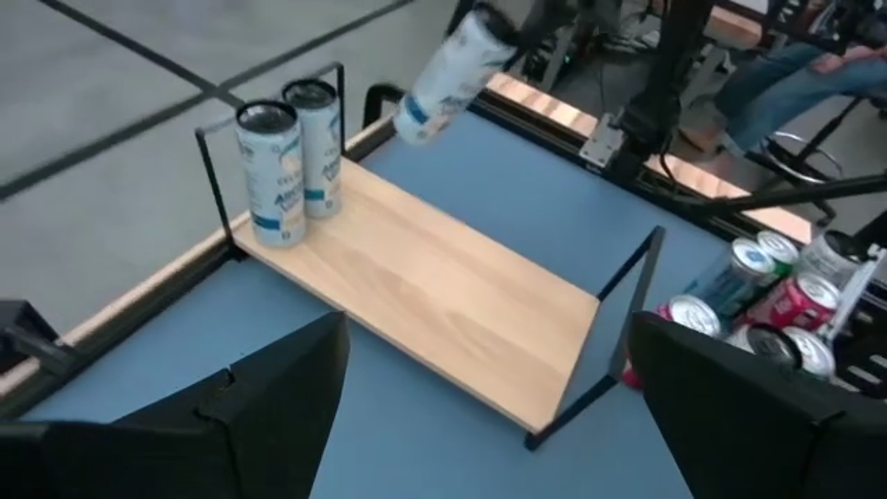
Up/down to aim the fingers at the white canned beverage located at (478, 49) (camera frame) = up
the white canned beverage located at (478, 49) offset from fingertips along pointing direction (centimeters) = 34.8
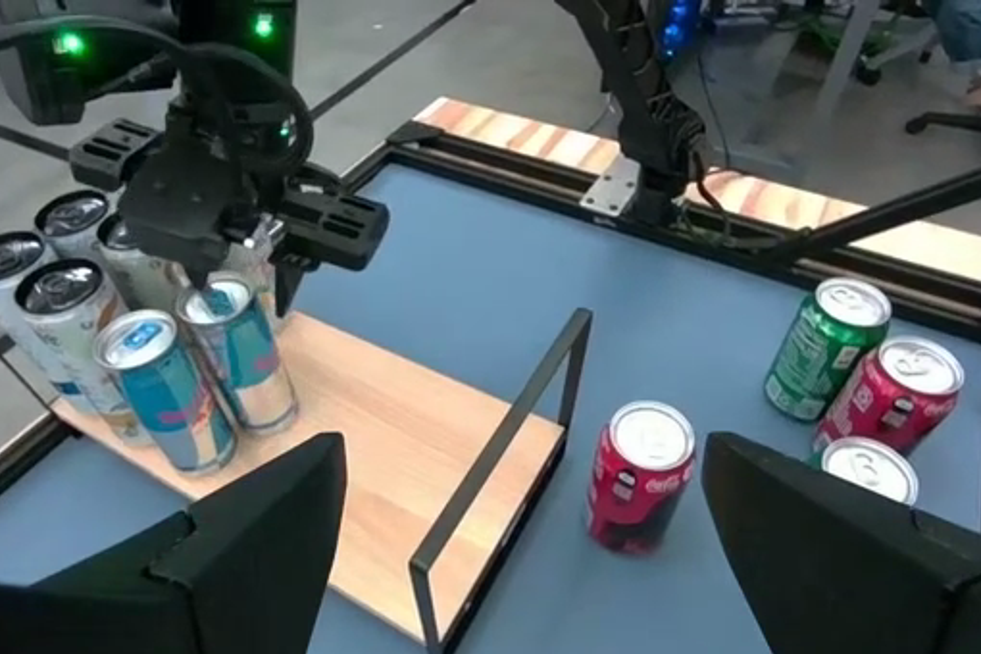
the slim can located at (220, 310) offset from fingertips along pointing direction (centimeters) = 31.9
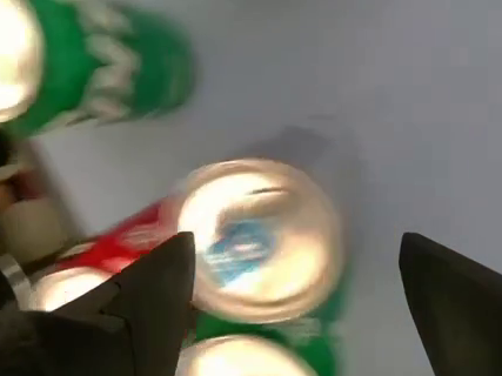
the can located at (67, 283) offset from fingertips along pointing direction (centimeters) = 3.1
